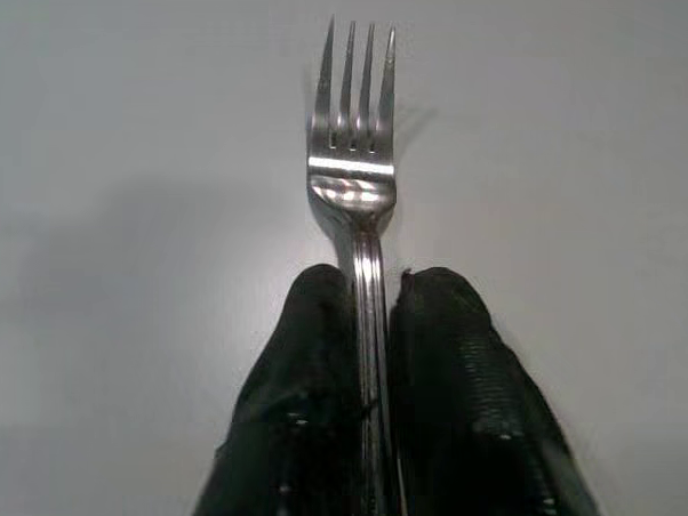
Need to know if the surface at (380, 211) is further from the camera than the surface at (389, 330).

yes

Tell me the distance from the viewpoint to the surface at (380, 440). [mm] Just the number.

82

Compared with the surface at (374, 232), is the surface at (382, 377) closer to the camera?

yes

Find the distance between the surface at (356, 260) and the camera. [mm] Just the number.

105

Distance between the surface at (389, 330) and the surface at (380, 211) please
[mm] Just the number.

35

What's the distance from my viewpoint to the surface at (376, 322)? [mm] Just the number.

96

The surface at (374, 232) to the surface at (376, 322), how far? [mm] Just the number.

26

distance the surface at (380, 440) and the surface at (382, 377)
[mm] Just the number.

11

